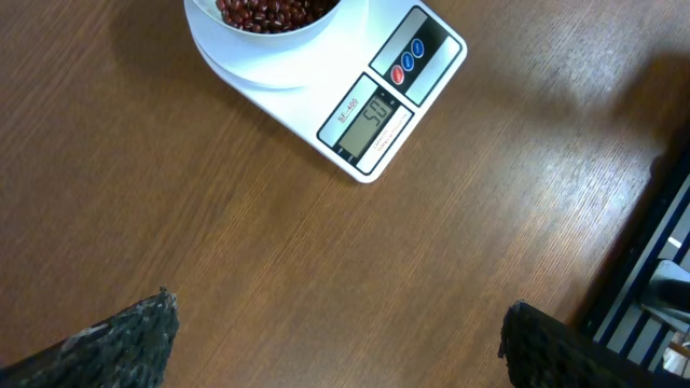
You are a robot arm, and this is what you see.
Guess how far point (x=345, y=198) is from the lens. approximately 30.5cm
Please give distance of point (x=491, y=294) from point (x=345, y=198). approximately 15.5cm
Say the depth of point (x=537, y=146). approximately 31.8cm
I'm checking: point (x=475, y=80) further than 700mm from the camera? no
